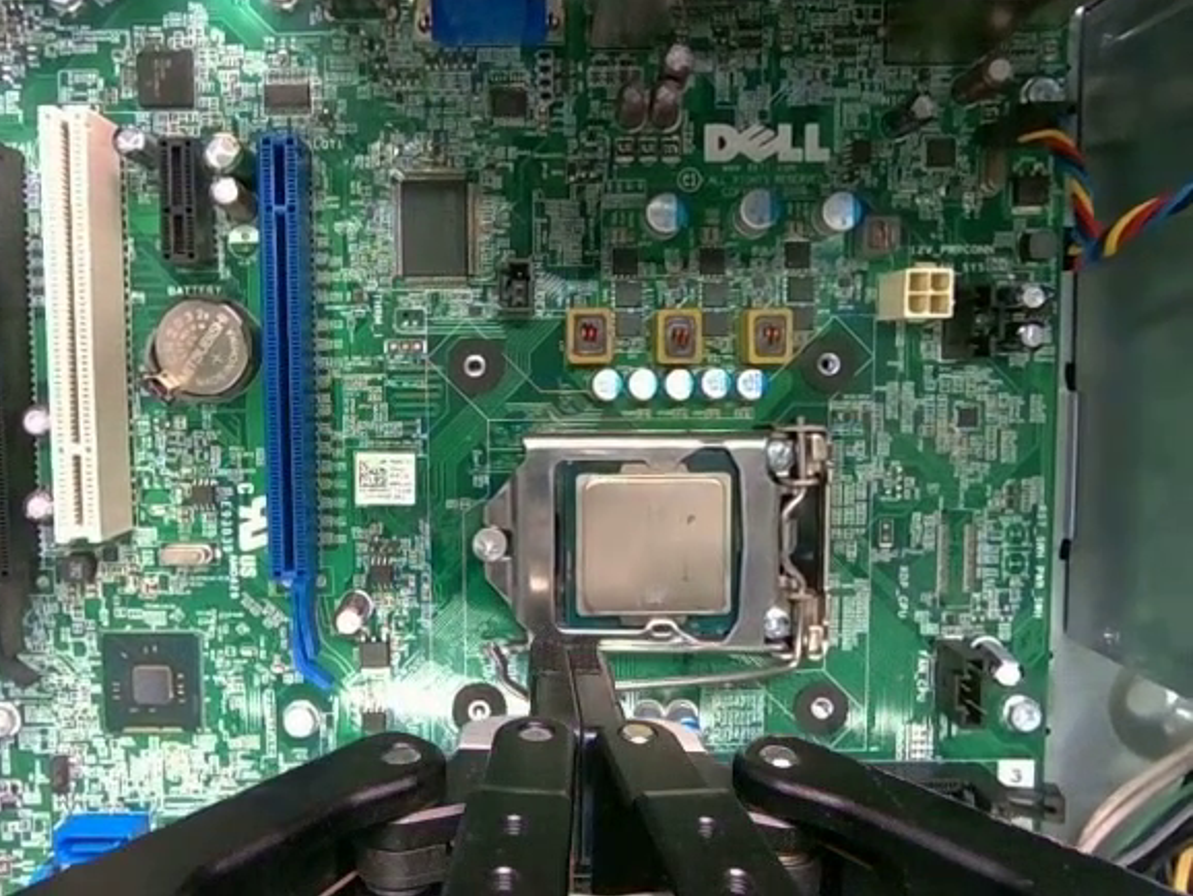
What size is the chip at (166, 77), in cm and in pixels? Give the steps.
Actual span ~ 1.2 cm
Edges: (166, 50), (166, 108)
Span in the image = 108 - 50 = 58 px
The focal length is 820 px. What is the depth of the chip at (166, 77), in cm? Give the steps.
Depth = focal length * actual span / span in the image = 820 * 1.2 / 58 = 17.0 cm
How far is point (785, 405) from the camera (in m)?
0.175
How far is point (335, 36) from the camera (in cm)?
17.1
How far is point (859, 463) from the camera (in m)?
0.175
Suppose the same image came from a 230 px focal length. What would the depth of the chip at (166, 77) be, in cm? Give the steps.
Depth = focal length * actual span / span in the image = 230 * 1.2 / 58 = 4.8 cm
